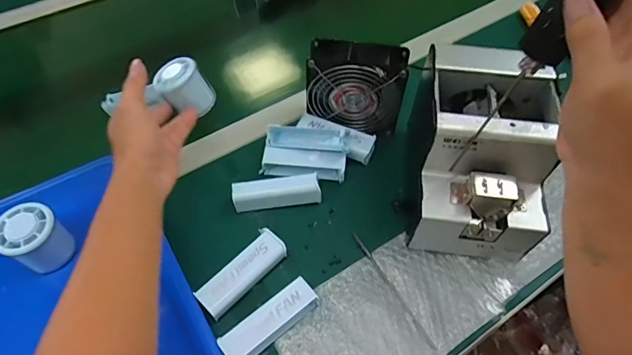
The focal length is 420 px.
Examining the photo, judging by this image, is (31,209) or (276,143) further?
(276,143)

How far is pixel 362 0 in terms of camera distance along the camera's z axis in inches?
47.39

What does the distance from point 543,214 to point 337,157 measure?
0.230 m

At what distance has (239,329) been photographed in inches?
15.52

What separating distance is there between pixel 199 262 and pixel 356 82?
0.274 m

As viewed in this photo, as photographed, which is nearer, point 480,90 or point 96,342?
point 96,342

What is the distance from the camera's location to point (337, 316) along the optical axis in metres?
0.426

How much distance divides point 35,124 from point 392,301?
1.178 metres

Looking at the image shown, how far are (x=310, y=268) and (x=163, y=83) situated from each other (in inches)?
11.16

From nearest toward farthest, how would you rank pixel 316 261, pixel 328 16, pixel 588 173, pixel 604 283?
pixel 588 173 < pixel 604 283 < pixel 316 261 < pixel 328 16

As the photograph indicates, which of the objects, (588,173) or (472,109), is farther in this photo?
(472,109)

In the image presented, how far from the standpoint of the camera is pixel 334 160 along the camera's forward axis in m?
0.515

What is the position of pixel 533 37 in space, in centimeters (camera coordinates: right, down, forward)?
(16.0, -10.3, 30.7)

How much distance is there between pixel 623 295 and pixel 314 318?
262 millimetres

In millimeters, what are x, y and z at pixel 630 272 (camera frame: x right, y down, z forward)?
(216, 65, 288)

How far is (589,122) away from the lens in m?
0.247

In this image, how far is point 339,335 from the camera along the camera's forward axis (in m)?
0.417

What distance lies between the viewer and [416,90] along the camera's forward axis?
512mm

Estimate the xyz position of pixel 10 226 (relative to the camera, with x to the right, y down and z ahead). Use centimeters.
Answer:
(-30.3, 4.9, 41.6)

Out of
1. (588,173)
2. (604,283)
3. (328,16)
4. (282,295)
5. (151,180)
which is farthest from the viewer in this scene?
(328,16)

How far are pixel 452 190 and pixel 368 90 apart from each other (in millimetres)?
162

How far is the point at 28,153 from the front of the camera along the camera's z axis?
45.93 inches

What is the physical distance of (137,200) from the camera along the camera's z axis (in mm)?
358
